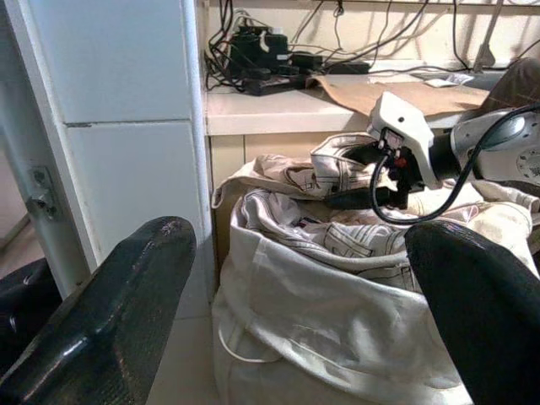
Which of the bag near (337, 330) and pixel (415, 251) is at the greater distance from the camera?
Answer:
the bag near (337, 330)
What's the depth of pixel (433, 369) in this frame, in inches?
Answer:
approximately 12.2 inches
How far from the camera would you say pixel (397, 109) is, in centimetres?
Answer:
approximately 34.0 centimetres
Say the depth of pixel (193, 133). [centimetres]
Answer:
approximately 34.3 centimetres
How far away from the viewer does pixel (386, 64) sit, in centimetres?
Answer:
approximately 106.3 centimetres
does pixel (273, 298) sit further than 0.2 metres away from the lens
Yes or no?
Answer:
yes
